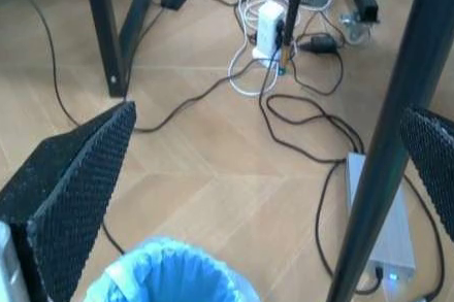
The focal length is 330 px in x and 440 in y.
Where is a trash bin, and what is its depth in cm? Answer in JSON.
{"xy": [164, 287], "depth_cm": 55.3}
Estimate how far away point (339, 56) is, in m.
1.28
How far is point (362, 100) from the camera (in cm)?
112.3
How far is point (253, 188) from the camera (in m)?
0.91
